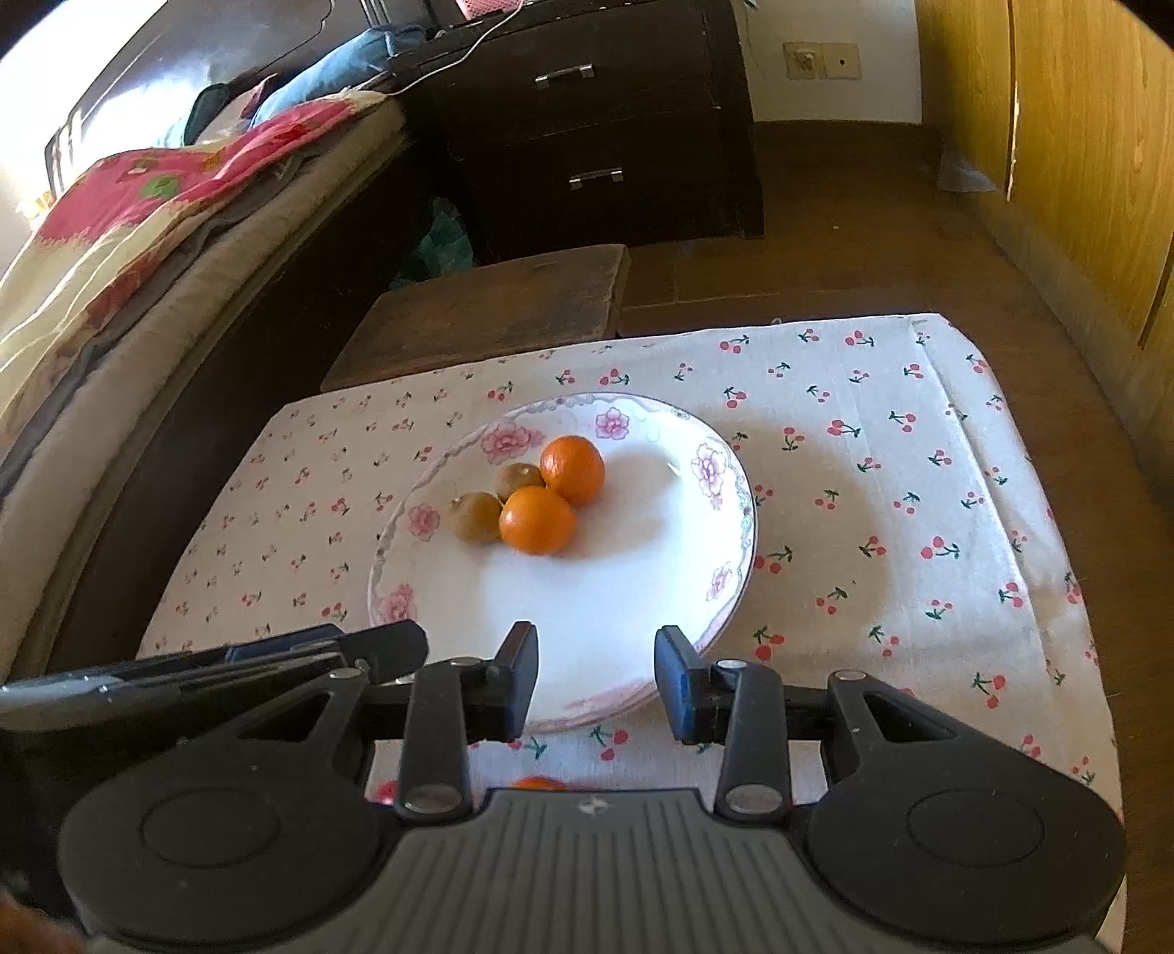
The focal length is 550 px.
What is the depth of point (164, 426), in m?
0.385
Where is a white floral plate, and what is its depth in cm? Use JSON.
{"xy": [662, 548], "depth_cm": 25.5}
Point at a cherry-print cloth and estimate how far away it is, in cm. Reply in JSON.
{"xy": [910, 558], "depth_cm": 21.9}
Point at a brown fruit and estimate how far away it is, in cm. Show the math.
Location: (475, 511)
Edges: (475, 492), (475, 544)
Size in pixels = 544 - 492 = 52 px
Actual size ≈ 2.7 cm
Depth = focal length × actual size / size in pixels = 550 × 2.7 / 52 = 28.6 cm
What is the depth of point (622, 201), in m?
0.847
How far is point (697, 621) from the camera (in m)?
0.210
